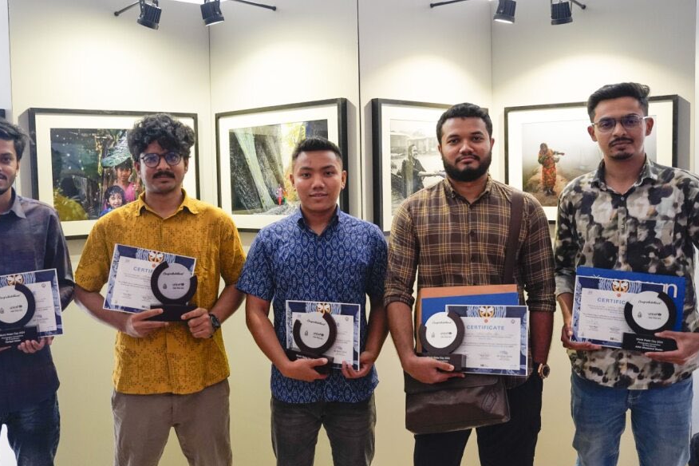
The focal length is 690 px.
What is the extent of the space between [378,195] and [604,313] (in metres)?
1.42

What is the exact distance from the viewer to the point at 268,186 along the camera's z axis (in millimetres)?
3855

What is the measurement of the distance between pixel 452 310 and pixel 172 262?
1.05 meters

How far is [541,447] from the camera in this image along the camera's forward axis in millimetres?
4329

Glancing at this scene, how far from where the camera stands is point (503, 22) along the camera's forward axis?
13.8 feet

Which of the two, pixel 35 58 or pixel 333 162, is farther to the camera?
pixel 35 58

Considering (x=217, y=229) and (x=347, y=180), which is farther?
(x=347, y=180)

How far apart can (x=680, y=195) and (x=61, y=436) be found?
321 centimetres

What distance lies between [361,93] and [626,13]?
157 centimetres

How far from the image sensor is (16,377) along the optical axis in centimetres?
266

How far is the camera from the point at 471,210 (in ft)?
8.35

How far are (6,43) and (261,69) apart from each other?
4.29 ft

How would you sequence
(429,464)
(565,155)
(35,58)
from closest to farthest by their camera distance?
(429,464)
(35,58)
(565,155)

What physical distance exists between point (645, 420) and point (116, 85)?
3.04 meters

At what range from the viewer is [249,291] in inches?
104

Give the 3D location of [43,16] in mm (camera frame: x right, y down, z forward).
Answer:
(-1567, -1110, 3461)

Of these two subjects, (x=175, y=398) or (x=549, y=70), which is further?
(x=549, y=70)

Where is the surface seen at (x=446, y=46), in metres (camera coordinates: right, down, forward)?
(0.56, -1.07, 3.96)

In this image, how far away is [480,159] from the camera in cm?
249

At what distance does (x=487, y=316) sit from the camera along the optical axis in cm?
239

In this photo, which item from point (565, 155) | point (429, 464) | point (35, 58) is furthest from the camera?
point (565, 155)

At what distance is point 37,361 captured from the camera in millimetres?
2722

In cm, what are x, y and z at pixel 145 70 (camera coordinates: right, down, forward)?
(-115, -92, 384)
